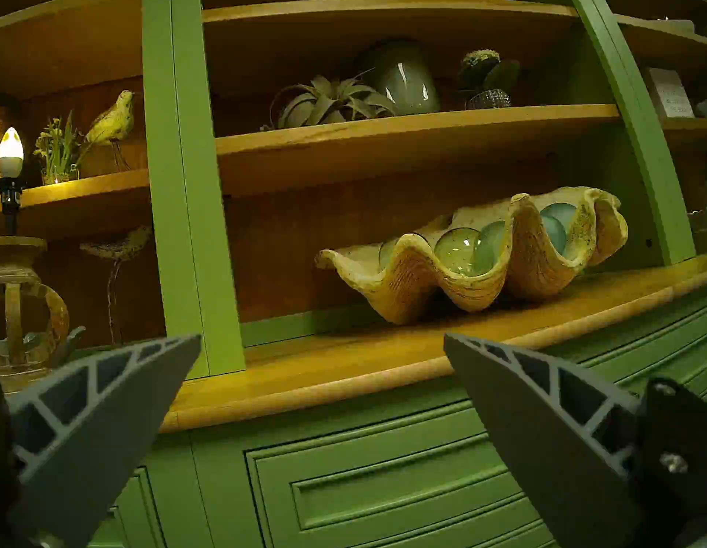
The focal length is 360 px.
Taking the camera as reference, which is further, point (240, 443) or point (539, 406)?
point (240, 443)

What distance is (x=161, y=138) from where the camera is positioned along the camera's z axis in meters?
0.486

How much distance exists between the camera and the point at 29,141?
66.2cm

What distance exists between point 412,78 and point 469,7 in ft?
0.602

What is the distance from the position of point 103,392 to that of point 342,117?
618 millimetres

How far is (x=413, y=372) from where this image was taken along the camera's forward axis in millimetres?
371

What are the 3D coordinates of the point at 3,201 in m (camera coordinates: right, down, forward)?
(-0.473, -0.091, 0.385)

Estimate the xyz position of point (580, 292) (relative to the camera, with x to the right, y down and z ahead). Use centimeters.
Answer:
(38.7, 3.4, 60.1)

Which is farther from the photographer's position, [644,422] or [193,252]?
[193,252]

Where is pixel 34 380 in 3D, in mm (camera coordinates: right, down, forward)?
(-379, 136, 362)

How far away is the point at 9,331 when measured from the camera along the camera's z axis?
0.341 metres

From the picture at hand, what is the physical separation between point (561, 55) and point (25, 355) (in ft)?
3.882

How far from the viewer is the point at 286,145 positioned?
0.549 meters

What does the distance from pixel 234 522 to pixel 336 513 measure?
106mm

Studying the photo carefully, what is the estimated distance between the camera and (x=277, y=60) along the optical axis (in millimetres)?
686

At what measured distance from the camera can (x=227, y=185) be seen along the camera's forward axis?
26.47 inches

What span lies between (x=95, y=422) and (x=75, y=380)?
0.012 metres

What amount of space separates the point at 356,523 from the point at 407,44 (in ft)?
2.707

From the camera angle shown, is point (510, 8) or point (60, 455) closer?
point (60, 455)

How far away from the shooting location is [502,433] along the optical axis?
8.4 cm

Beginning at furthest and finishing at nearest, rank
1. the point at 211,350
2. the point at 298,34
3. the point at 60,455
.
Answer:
the point at 298,34 → the point at 211,350 → the point at 60,455

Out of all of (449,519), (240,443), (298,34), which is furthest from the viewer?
(298,34)

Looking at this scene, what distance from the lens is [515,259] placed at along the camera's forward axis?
0.524 meters
